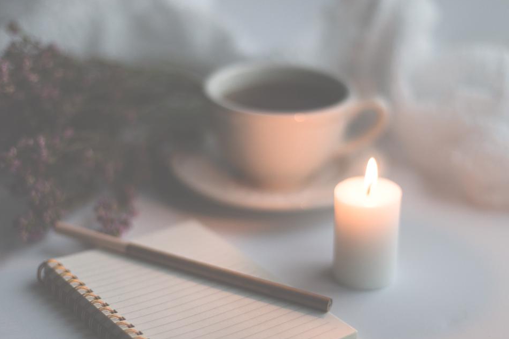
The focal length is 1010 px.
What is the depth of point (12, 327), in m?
0.557
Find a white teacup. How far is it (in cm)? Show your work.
Position in the image: (286, 120)
Edge pixels: (218, 112), (383, 129)
Apparent span = √((383 − 218)² + (129 − 112)²) = 166 px
Physical span ≈ 11.0 cm
Depth = focal length × physical span / apparent span = 1010 × 11.0 / 166 = 66.9 cm
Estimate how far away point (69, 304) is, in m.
0.564
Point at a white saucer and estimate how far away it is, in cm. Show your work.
Position in the image: (263, 199)
Edge pixels: (175, 175), (383, 171)
Apparent span = √((383 − 175)² + (175 − 171)²) = 208 px
Physical span ≈ 13.9 cm
Depth = focal length × physical span / apparent span = 1010 × 13.9 / 208 = 67.5 cm
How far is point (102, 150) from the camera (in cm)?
67.2
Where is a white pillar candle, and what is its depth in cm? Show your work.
Position in the image: (366, 229)
Edge pixels: (364, 288), (371, 159)
Apparent span = √((371 − 364)² + (288 − 159)²) = 129 px
Physical span ≈ 7.3 cm
Depth = focal length × physical span / apparent span = 1010 × 7.3 / 129 = 57.2 cm
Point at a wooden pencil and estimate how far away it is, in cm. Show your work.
Position in the image: (195, 267)
Edge pixels: (54, 227), (329, 306)
Apparent span = √((329 − 54)² + (306 − 227)²) = 286 px
Physical span ≈ 16.3 cm
Depth = focal length × physical span / apparent span = 1010 × 16.3 / 286 = 57.6 cm
